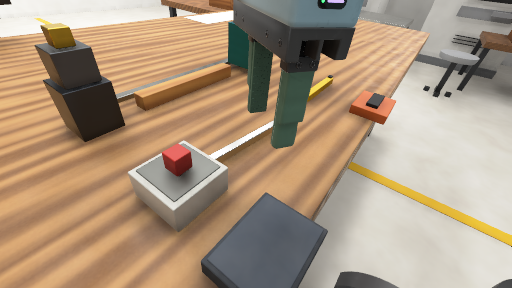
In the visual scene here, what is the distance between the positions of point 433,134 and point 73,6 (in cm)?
666.6

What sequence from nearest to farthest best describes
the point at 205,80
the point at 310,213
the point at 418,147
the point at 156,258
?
the point at 156,258 < the point at 310,213 < the point at 205,80 < the point at 418,147

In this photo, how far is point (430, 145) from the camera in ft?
6.66

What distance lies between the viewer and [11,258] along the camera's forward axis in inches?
10.60

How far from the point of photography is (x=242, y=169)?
414 millimetres

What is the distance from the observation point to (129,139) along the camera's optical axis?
45.4 centimetres

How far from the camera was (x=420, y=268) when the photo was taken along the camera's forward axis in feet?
3.81

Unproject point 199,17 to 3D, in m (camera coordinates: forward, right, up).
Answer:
(1.385, -0.339, 0.760)

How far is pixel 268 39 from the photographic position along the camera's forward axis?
0.508ft

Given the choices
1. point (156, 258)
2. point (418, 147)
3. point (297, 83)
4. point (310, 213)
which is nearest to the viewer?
point (297, 83)

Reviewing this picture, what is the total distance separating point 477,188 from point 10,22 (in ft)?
21.83

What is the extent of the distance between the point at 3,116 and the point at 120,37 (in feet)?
2.05

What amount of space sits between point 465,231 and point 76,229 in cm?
185.0

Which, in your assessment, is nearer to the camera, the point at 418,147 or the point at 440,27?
the point at 418,147

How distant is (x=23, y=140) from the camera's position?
0.43 meters

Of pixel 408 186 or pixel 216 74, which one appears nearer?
pixel 216 74

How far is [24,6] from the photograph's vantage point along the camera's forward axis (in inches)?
167.11

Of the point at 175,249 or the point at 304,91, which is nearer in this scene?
the point at 304,91

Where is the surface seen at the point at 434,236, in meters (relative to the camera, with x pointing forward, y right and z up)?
(1.313, 1.016, -0.526)

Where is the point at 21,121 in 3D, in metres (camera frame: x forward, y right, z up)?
(0.471, -0.479, 0.046)

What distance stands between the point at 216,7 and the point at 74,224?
2716 millimetres

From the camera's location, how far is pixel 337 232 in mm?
1284

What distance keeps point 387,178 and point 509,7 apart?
366.2 cm
